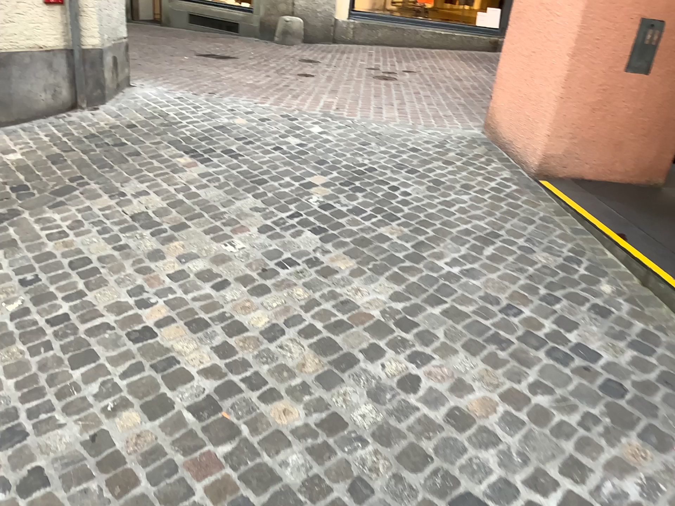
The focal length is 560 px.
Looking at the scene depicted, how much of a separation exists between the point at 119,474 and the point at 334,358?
83 centimetres

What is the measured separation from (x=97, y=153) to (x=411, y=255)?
2.38 m

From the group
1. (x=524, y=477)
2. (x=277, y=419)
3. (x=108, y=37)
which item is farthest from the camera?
(x=108, y=37)

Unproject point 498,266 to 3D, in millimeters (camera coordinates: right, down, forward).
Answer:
(807, 62, 2713)

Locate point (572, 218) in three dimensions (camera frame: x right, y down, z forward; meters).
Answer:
(1.39, -0.20, 3.24)

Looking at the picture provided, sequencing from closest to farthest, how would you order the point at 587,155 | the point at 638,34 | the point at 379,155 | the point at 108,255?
the point at 108,255 < the point at 638,34 < the point at 587,155 < the point at 379,155

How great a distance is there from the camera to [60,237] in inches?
112

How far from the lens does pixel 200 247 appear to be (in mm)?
2783

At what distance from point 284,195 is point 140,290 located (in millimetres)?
1146

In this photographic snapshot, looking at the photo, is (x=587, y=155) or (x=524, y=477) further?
(x=587, y=155)

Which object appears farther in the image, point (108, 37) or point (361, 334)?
point (108, 37)

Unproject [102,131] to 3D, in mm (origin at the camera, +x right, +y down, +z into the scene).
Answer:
(-1710, -908, 4172)

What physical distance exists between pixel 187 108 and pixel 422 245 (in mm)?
2813

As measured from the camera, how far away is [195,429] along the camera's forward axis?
179 centimetres

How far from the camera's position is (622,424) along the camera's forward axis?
1868 millimetres

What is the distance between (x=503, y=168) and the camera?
12.7ft

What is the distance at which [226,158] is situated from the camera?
382 cm

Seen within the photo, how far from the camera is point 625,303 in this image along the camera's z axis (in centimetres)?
250

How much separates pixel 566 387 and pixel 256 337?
1.17m

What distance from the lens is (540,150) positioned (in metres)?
3.64

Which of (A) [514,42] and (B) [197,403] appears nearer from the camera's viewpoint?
(B) [197,403]

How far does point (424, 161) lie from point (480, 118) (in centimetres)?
132

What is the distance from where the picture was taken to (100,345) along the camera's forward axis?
2133 mm
